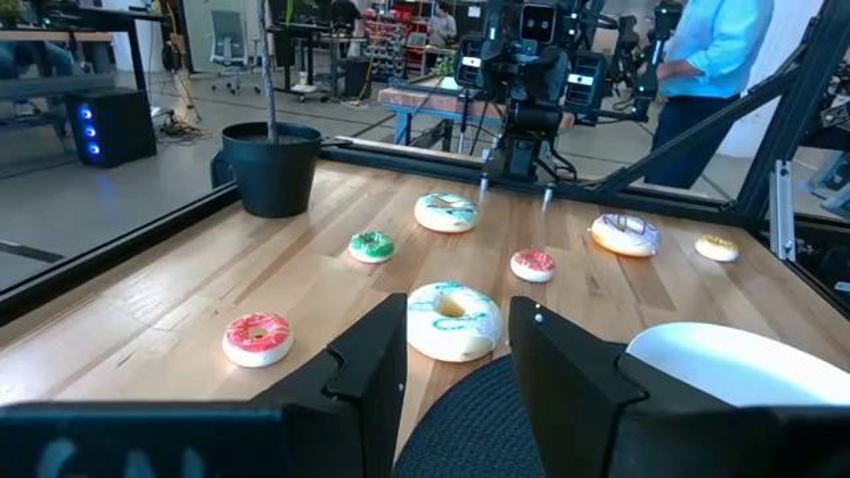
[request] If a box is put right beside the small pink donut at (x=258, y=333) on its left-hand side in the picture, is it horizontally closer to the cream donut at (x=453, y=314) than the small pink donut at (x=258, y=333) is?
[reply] No.
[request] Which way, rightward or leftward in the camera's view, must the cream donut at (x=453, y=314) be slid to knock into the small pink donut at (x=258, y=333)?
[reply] Leftward.
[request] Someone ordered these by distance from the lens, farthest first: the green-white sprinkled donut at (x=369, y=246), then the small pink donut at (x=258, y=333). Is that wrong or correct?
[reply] Correct.
